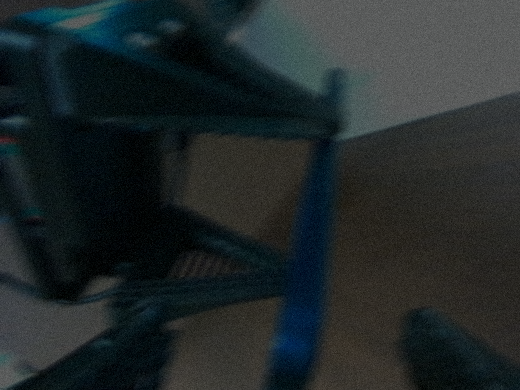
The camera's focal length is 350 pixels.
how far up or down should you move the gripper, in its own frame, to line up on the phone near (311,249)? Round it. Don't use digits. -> up by three centimetres
